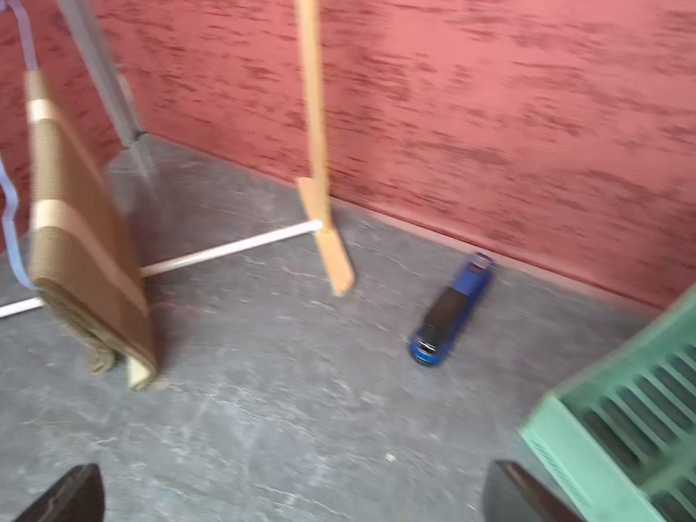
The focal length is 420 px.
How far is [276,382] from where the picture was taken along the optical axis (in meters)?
0.491

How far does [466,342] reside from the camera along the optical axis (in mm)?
523

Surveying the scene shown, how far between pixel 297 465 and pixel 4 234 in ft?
2.135

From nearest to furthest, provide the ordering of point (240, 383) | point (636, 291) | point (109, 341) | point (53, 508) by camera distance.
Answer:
point (53, 508) < point (109, 341) < point (240, 383) < point (636, 291)

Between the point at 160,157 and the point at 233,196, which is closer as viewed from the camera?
the point at 233,196

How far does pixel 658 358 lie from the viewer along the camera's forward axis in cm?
49.4

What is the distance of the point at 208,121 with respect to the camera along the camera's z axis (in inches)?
28.81

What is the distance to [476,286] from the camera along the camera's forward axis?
20.56 inches

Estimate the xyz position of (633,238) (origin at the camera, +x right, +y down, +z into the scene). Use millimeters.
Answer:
(312, -24, 522)

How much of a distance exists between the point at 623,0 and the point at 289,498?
50.5cm

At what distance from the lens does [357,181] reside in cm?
66.1

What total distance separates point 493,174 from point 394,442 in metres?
0.318

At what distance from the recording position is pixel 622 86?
42.4cm

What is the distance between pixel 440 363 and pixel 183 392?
30.2cm

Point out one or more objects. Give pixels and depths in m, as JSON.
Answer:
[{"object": "scarf", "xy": [77, 233], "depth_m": 0.378}]

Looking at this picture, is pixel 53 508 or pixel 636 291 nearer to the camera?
pixel 53 508

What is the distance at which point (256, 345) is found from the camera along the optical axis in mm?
519

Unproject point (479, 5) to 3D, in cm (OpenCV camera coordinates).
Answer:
(12.2, -23.0, 42.5)
